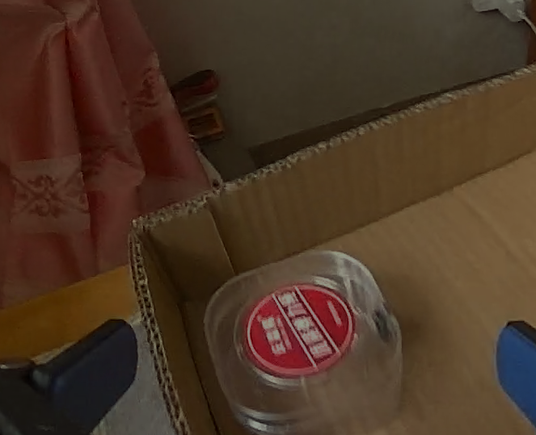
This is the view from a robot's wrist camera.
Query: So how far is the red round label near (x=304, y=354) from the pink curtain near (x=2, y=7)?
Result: 47.8 cm
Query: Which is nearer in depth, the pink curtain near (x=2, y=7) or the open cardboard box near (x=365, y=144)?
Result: The open cardboard box
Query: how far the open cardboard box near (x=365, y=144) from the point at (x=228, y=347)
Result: 11.8 cm
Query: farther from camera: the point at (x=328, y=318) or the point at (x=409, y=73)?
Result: The point at (x=409, y=73)
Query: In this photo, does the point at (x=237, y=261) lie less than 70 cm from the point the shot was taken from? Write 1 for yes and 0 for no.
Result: 1
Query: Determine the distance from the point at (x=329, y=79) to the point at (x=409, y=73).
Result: 16.6 cm
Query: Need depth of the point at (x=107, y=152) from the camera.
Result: 65.9 cm
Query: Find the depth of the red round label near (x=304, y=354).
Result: 22.7 cm
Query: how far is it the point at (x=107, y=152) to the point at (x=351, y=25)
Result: 54.9 cm
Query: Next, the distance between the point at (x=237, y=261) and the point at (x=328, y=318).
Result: 7.8 cm
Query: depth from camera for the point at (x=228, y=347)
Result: 23.5 cm
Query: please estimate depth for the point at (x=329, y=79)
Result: 108.0 cm
